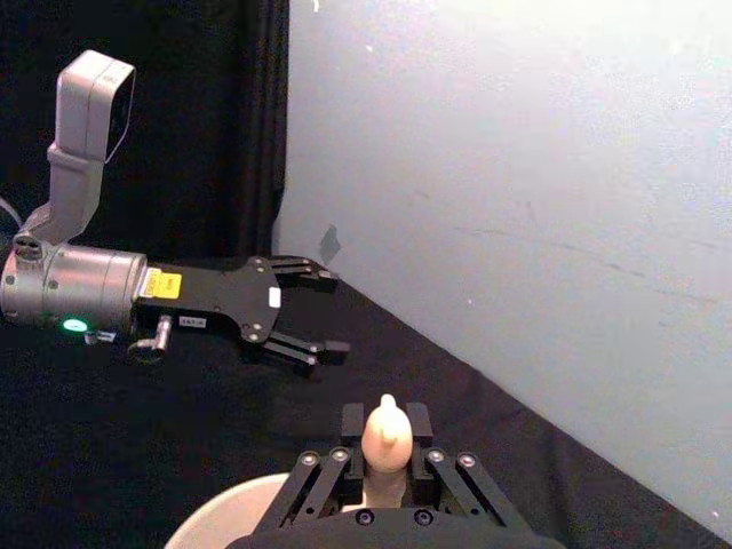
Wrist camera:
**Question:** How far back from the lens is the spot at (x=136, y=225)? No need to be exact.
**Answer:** 87 cm.

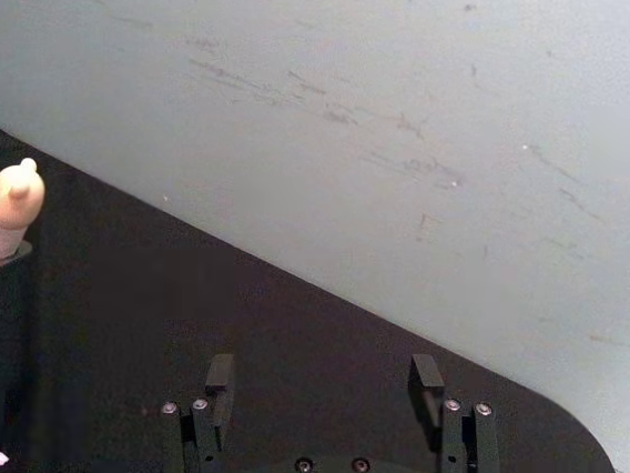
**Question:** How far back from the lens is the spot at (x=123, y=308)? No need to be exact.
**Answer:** 34 cm.

